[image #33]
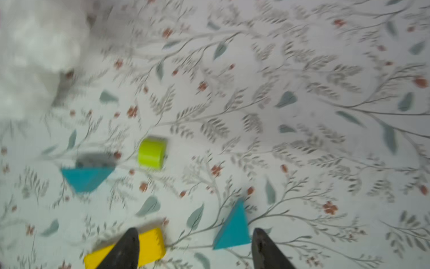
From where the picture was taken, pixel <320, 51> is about 29.4cm away.
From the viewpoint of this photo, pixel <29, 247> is 22.2cm away.
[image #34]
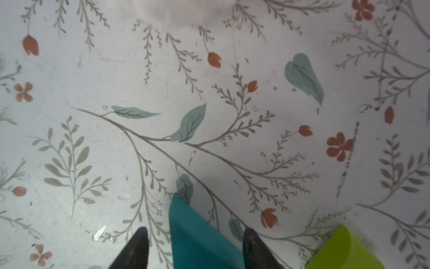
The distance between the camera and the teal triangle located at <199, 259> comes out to 9.2cm.
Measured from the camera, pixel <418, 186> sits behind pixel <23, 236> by 3.1cm.
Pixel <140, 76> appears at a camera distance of 11.2cm.
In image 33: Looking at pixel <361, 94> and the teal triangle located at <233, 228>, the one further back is pixel <361, 94>.
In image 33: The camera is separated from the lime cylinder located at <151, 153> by 23.4cm.
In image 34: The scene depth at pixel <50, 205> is 10.7cm.
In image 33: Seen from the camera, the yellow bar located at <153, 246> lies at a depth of 21.2cm.
